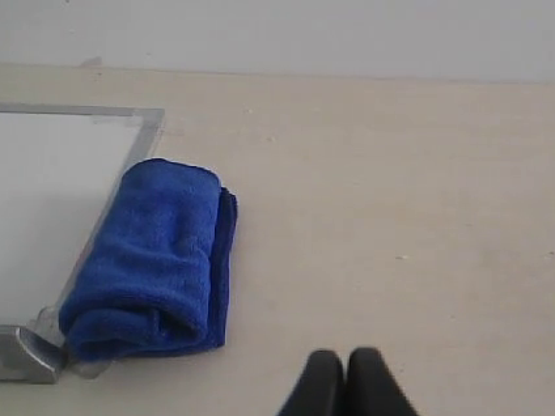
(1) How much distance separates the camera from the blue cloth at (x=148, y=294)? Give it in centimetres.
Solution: The depth is 32.6 cm.
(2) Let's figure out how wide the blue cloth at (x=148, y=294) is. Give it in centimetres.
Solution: My estimate is 7.8 cm.
